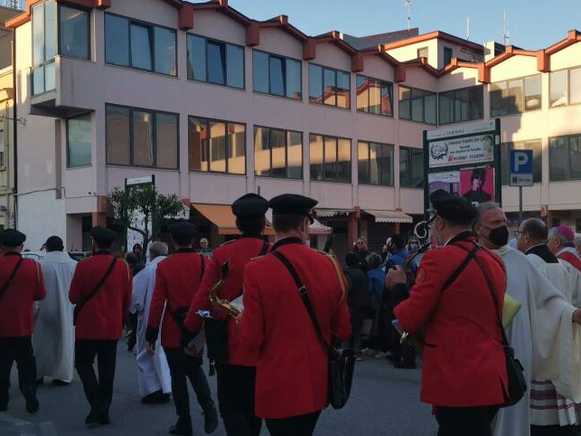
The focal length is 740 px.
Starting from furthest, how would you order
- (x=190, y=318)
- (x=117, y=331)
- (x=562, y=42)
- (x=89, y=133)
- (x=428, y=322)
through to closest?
(x=562, y=42) > (x=89, y=133) > (x=117, y=331) > (x=190, y=318) > (x=428, y=322)

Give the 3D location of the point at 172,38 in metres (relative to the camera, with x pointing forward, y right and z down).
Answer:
(28.66, -4.46, -6.82)

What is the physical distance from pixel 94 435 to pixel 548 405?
435 cm

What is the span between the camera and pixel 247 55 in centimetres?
3088

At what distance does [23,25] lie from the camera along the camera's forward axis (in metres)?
29.2

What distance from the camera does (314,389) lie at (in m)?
4.10

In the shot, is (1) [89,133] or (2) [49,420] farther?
(1) [89,133]

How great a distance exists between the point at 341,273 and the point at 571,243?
3484 millimetres

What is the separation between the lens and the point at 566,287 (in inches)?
222

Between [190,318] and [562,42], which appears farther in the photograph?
[562,42]

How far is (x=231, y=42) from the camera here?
99.8 feet

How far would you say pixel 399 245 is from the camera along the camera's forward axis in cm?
1286

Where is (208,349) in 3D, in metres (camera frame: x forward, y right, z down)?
(5.20, -0.57, 0.92)

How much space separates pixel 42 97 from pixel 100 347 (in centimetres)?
2078

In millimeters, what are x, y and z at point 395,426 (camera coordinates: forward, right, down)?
(7125, 1025, 2040)

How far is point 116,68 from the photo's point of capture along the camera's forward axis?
26.9 metres

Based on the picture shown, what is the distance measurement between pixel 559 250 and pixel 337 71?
28504mm

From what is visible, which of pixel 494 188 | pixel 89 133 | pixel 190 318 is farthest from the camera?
pixel 89 133

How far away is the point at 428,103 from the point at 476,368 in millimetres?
35784

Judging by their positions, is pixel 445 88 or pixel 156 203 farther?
pixel 445 88

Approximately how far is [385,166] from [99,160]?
1518 cm

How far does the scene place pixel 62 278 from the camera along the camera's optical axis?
1012 centimetres

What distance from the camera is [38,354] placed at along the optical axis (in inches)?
399
